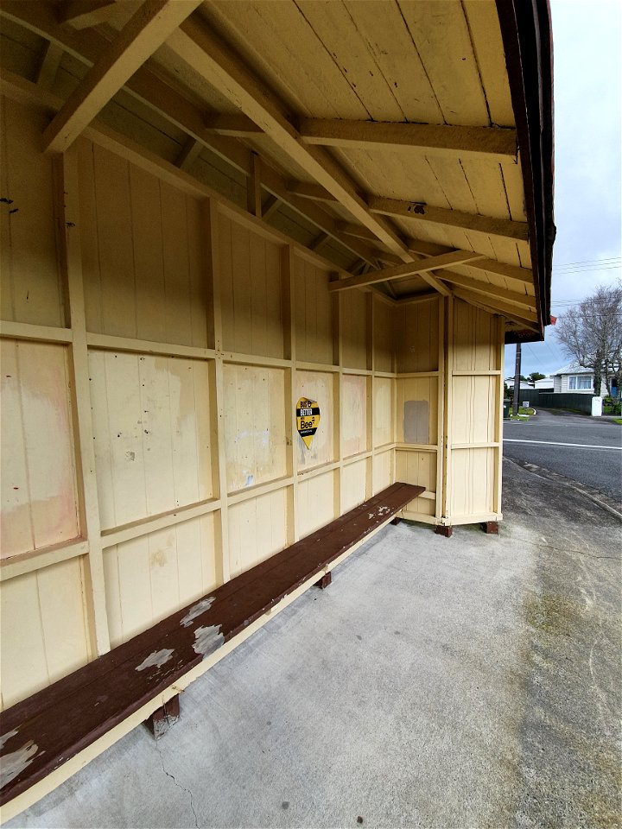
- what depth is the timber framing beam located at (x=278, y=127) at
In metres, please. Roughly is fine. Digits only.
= 2.3
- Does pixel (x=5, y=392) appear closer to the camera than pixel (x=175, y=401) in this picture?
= Yes.
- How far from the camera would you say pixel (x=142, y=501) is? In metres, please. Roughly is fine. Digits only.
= 2.7
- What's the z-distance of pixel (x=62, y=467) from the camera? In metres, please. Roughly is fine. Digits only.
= 2.4
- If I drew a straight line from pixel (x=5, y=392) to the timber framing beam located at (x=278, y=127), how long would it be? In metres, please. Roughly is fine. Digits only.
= 2.3
